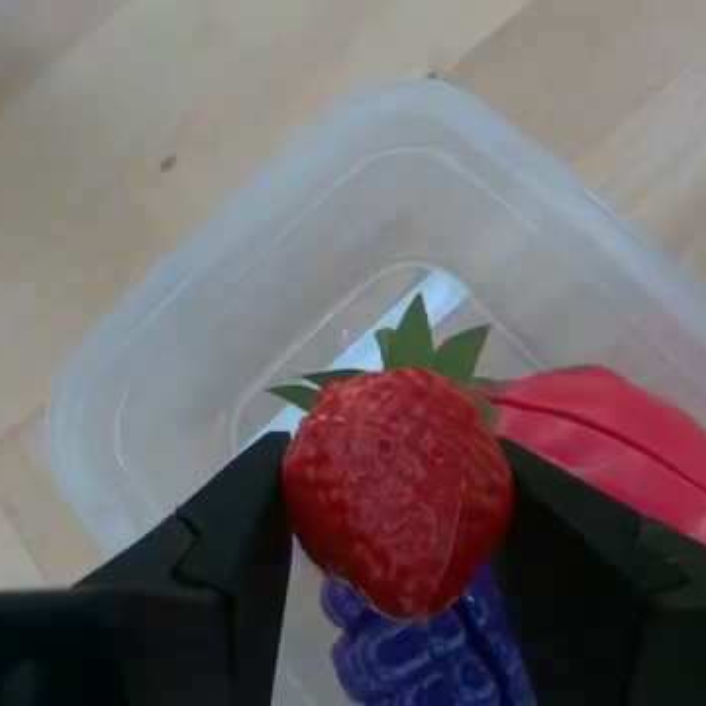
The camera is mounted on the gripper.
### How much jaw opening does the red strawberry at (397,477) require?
3.0 cm, roughly.

